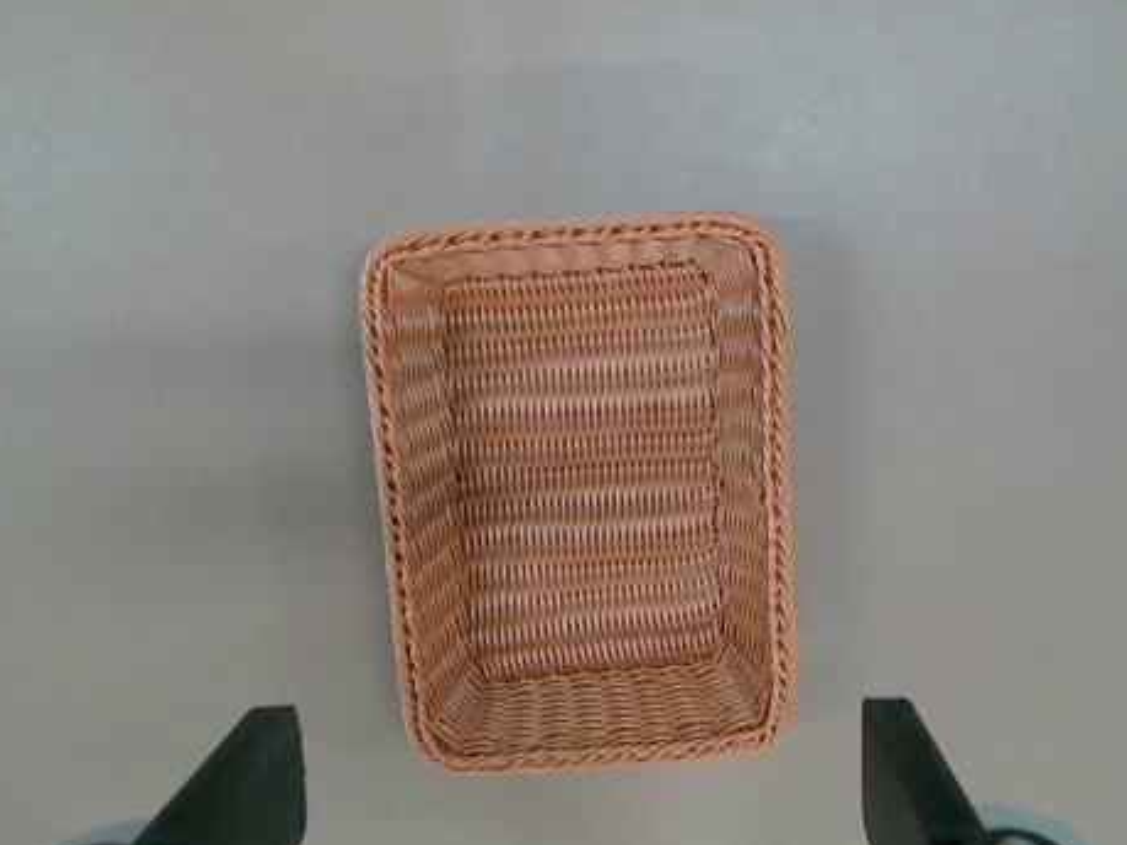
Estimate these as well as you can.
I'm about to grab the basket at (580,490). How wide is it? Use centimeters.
24.3 cm
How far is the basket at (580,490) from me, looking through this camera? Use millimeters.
625 mm
